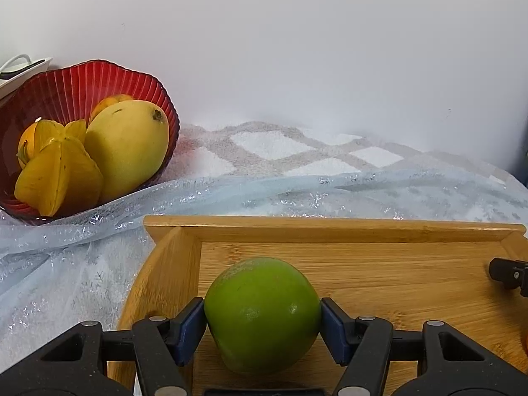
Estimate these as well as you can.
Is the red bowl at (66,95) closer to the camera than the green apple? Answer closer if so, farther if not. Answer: Farther
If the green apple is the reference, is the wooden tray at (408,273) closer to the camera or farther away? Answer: Farther
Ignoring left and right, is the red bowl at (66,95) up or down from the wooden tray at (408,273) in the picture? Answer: Up
